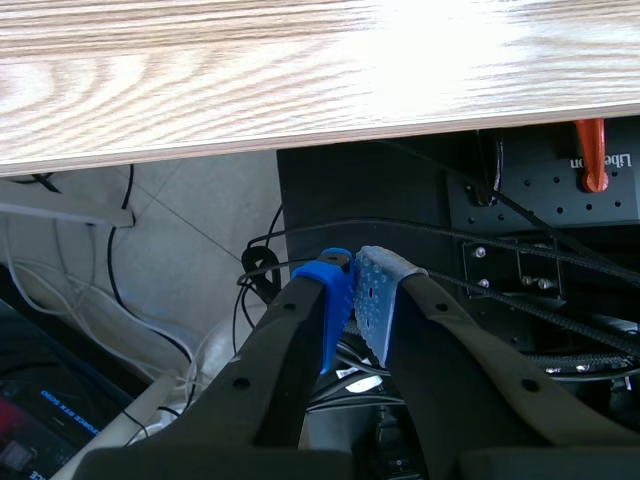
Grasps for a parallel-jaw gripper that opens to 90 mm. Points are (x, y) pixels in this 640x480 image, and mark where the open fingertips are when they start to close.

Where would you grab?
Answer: [[354, 235], [355, 207]]

